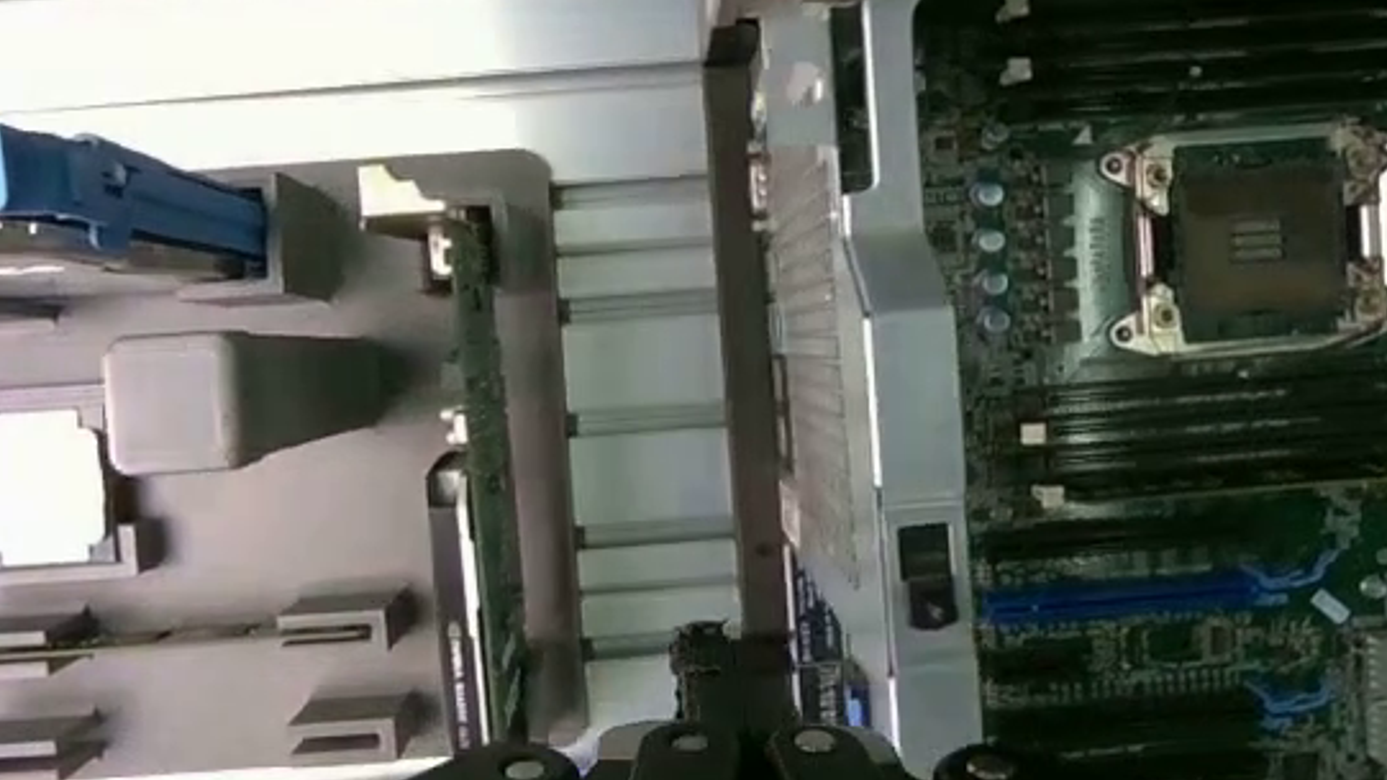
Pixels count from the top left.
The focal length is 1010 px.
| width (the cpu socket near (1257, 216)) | 0.082 meters. |
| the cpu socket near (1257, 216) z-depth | 0.336 meters. |
